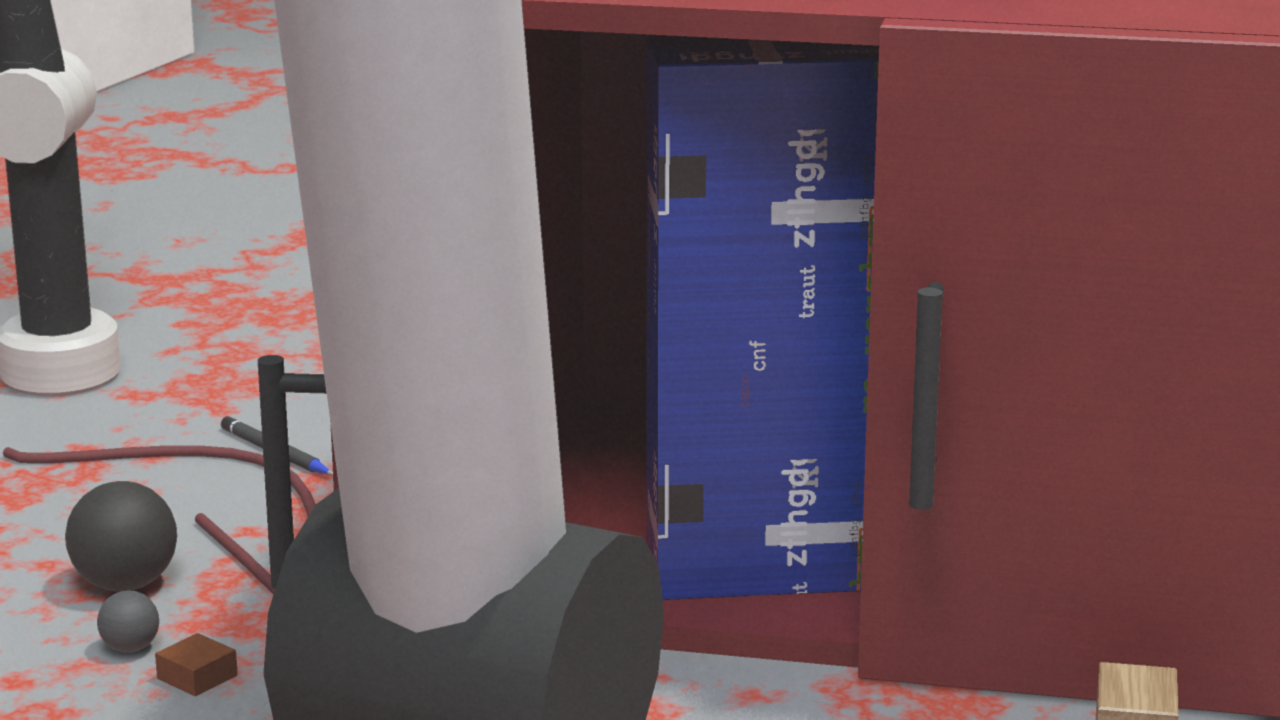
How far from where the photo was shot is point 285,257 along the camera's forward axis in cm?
180.6

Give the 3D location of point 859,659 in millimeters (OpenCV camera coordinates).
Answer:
(105, 144, 1228)

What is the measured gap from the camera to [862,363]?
124.8cm

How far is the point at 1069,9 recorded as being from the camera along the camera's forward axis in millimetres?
1139

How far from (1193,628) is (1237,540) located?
1.94 inches

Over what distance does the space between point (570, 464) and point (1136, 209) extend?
0.429 meters

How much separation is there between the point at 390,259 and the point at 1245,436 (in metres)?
0.494

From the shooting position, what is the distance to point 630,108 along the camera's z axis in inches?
57.02

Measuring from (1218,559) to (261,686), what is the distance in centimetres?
45.5

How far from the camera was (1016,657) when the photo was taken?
1212 mm

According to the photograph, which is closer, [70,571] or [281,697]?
[281,697]

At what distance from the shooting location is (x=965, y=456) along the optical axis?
3.869 ft

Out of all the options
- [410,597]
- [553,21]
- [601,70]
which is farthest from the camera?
[601,70]

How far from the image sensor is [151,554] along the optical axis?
1.301m

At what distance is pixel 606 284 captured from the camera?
1.491m

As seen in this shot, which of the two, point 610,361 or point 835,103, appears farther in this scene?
point 610,361

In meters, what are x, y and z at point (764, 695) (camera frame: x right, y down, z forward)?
(0.059, 0.160, 1.222)
